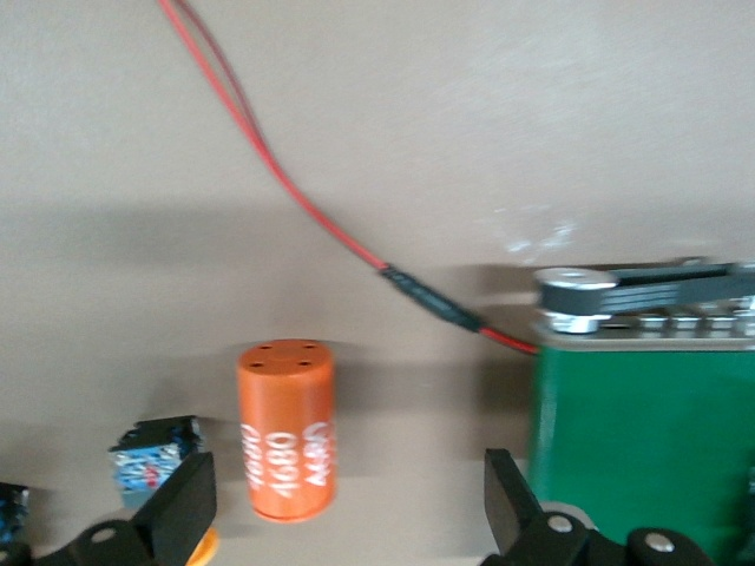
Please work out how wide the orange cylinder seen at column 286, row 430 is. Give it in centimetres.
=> 4.3 centimetres
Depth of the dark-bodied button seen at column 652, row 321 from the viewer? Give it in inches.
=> 7.3 inches
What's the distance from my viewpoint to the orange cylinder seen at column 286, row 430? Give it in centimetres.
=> 21.0 centimetres
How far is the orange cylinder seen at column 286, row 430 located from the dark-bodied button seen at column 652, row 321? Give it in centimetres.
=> 16.5 centimetres
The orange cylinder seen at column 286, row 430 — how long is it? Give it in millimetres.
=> 89 millimetres
